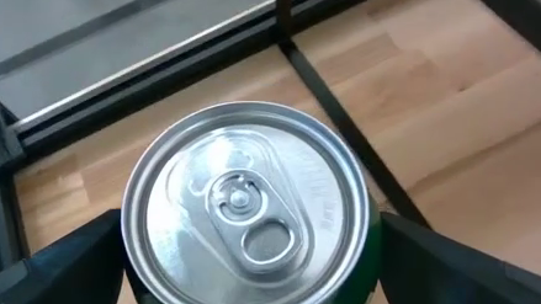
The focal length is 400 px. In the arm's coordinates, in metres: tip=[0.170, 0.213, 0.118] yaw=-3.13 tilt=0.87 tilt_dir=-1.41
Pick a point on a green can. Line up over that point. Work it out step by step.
Green can: at (244, 229)
Going straight down, the gripper lands at: (250, 228)
Offset right in the image ≈ 0.001 m
Offset up in the image ≈ -0.008 m
Image right, in the arm's axes = (cos(yaw), sin(yaw)) = (cos(-3.13), sin(-3.13)) = (-1.000, -0.012)
Image up, in the arm's axes = (-sin(yaw), cos(yaw)) = (0.012, -1.000)
Move = offset right × image right + offset up × image up = 0.001 × (-1.000, -0.012) + (-0.008) × (0.012, -1.000) = (-0.001, 0.008) m
New position = tip + move = (0.170, 0.213) + (-0.001, 0.008) = (0.169, 0.221) m
Distance to move = √((-0.001)² + 0.008²) = 0.008 m
Already lined up (within 0.02 m)? 0.008 < 0.02, so yes
